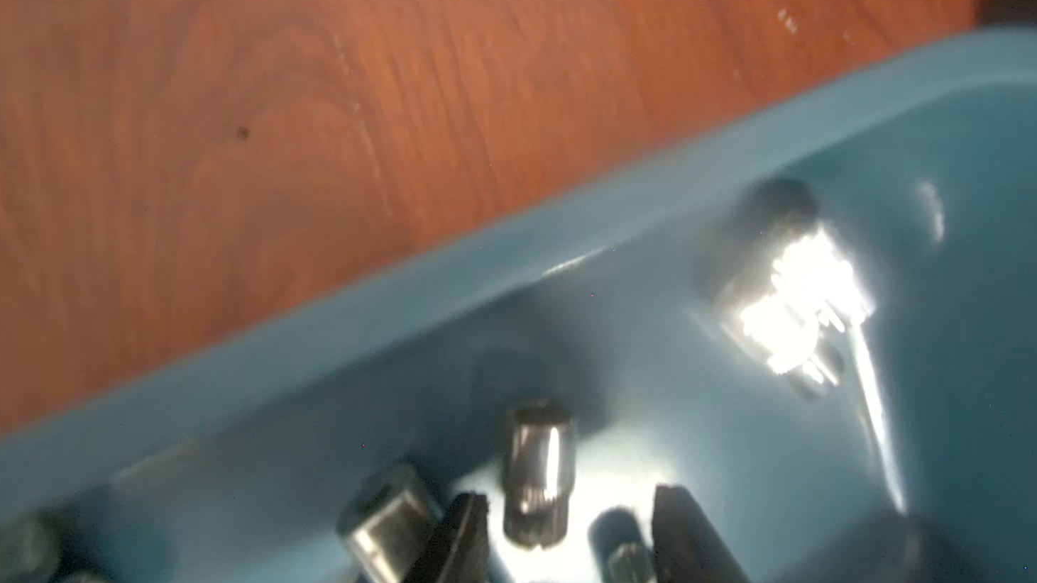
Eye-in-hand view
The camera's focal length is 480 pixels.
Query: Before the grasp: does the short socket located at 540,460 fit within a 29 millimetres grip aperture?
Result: yes
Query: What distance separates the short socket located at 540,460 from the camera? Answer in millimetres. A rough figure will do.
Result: roughly 103 millimetres
